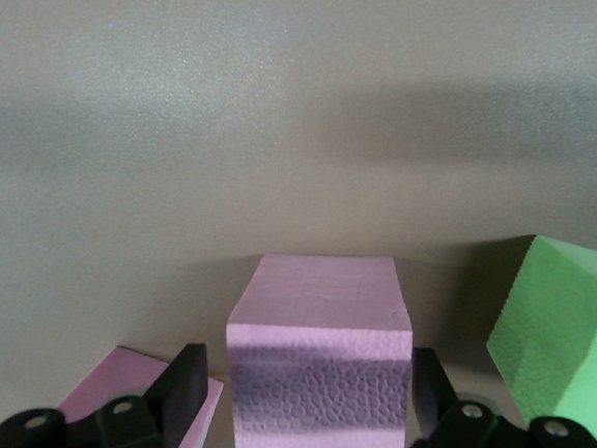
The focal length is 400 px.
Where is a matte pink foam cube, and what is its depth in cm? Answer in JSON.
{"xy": [319, 376], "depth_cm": 13.2}
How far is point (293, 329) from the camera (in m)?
0.129
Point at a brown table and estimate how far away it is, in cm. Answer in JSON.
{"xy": [311, 122], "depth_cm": 17.1}
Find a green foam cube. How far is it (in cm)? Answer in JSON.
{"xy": [587, 335], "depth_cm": 13.0}
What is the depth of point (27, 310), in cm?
20.5
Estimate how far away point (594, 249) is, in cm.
18.1
